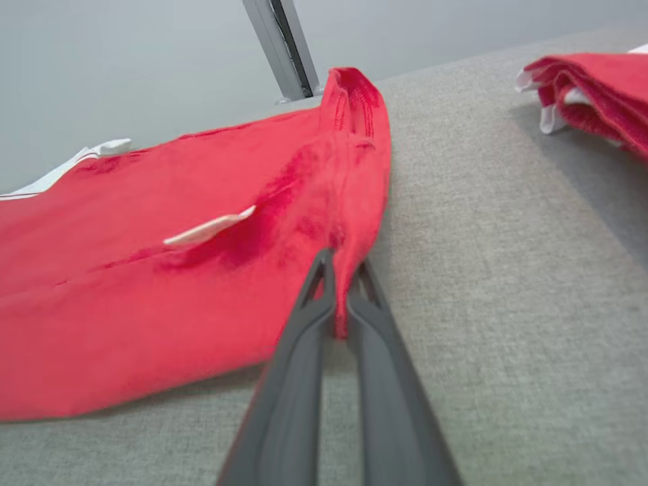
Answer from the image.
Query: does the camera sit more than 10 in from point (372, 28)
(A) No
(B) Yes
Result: B
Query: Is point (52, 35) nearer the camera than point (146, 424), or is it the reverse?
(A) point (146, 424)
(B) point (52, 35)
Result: A
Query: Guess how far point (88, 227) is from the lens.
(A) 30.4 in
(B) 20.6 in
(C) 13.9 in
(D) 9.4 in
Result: D
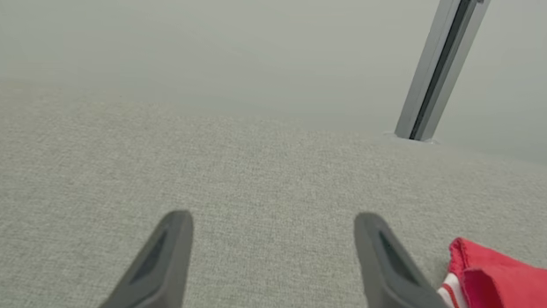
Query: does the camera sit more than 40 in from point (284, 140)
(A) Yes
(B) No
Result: B
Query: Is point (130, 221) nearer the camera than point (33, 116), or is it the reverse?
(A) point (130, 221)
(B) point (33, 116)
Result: A
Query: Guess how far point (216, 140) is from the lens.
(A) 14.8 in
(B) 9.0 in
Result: A
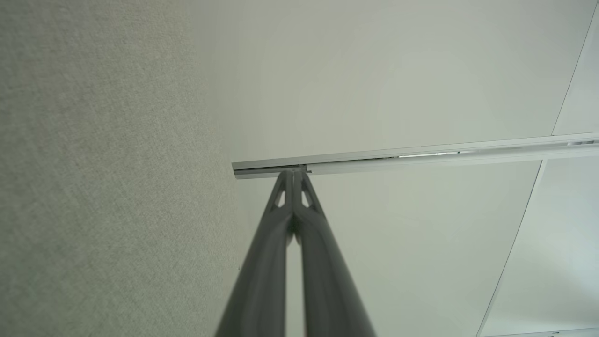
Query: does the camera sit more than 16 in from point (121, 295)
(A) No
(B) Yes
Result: A
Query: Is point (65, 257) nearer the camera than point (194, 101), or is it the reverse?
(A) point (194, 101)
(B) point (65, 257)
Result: B
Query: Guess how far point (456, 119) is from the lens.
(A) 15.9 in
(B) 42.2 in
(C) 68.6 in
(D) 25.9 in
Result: D
